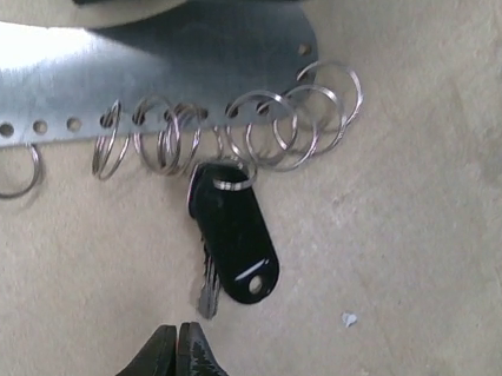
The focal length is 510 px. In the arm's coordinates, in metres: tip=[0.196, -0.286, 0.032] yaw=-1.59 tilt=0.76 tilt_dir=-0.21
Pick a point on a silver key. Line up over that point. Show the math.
Silver key: at (211, 284)
Where the gripper would land: (171, 316)
Offset right in the picture ≈ 0.013 m
Offset up in the picture ≈ 0.010 m
Picture right, in the arm's axes = (cos(yaw), sin(yaw)) = (cos(-1.59), sin(-1.59)) = (-0.019, -1.000)
Picture up, in the arm's axes = (-sin(yaw), cos(yaw)) = (1.000, -0.019)
Move = offset right × picture right + offset up × picture up = 0.013 × (-0.019, -1.000) + 0.010 × (1.000, -0.019) = (0.010, -0.013) m
Target = tip + move = (0.196, -0.286) + (0.010, -0.013) = (0.206, -0.299) m
Length of the move = √(0.010² + (-0.013)²) = 0.016 m
Already lined up (within 0.02 m)? 0.016 < 0.02, so yes
